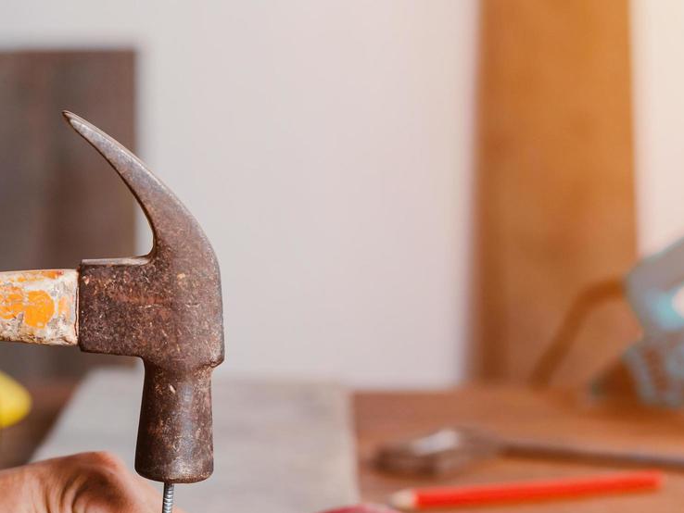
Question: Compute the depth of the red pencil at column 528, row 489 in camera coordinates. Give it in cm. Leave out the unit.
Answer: 109.9

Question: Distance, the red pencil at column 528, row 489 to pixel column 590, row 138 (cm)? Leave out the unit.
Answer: 87.2

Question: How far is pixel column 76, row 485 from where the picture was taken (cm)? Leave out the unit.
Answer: 84.3

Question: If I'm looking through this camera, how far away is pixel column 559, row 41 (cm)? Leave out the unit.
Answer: 188.8

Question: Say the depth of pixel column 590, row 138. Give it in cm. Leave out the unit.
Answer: 188.3

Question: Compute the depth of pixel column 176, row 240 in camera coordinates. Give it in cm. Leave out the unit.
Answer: 79.6

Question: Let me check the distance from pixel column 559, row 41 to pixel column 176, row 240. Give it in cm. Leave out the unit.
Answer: 119.6

